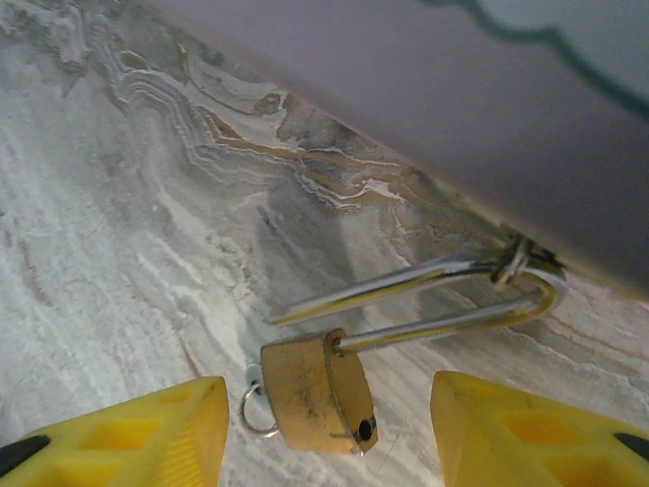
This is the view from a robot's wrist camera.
For this image, determine the depth of the padlock at (315, 390). Measure in cm. 9.6 centimetres
Not the pixel distance, the real one: how far is the marbled bench at (123, 224) from the key at (251, 405), in cm? 8.3 centimetres
Quick one: depth of point (30, 386), in cm? 17.5 centimetres
What's the distance to the key at (251, 405) from the camera position, in cm? 12.5 centimetres
Distance of the marbled bench at (123, 224) from the lens, in cm? 15.0 centimetres
Estimate the distance from the camera to point (603, 423). Measure in cm. 6.5 centimetres
The padlock at (315, 390) to point (352, 414), how far, in cm? 1.0 centimetres
